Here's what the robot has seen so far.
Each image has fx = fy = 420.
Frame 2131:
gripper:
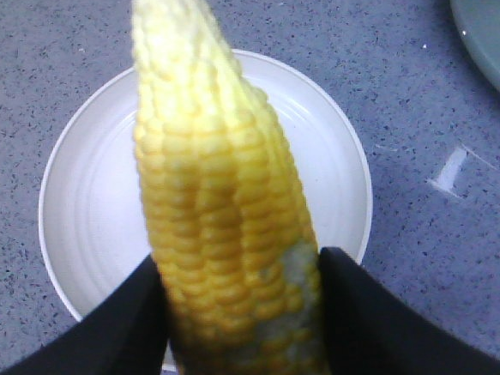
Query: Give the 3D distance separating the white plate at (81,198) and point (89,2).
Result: 162 mm
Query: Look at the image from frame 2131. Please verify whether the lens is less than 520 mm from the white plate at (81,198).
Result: yes
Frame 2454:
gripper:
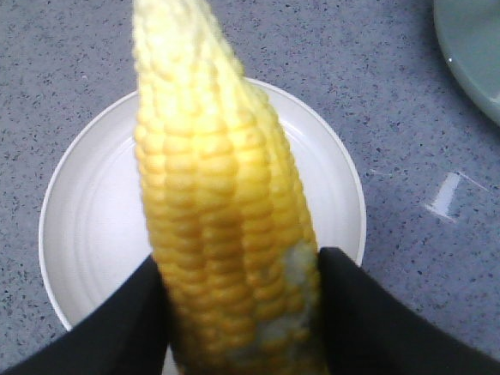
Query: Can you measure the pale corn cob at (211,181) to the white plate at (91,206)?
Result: 199 mm
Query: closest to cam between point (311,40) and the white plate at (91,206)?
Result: the white plate at (91,206)
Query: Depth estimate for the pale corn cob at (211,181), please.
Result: 91 mm
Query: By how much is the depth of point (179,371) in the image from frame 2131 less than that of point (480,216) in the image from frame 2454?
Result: 160 mm
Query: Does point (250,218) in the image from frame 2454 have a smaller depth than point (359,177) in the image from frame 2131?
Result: yes
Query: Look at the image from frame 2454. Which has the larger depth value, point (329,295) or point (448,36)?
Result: point (448,36)
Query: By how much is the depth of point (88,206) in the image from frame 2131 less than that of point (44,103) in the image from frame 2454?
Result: 53 mm
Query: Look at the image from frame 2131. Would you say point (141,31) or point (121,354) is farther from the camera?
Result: point (141,31)
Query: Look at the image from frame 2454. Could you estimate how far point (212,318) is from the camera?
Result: 96 mm
